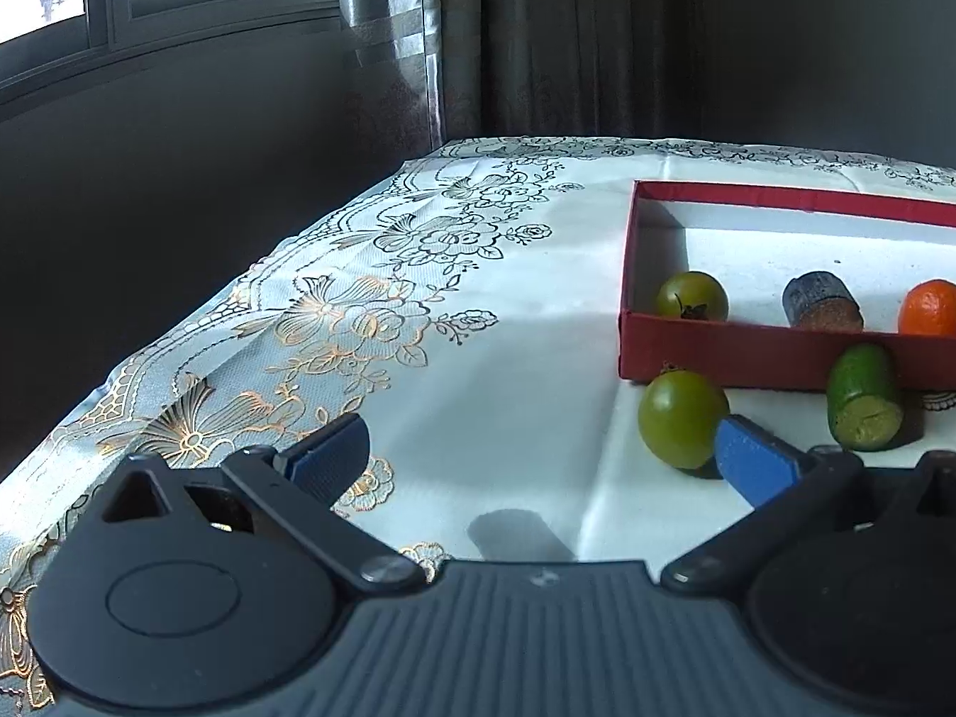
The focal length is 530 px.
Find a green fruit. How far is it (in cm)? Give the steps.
Location: (682, 408)
Endpoints: (663, 461), (697, 374)
Size in pixels = √((697 − 663)² + (461 − 374)²) = 93 px
Actual size ≈ 3.2 cm
Distance = focal length × actual size / size in pixels = 530 × 3.2 / 93 = 18.2 cm
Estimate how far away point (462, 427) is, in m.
0.203
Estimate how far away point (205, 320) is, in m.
0.291
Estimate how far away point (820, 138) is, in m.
1.116
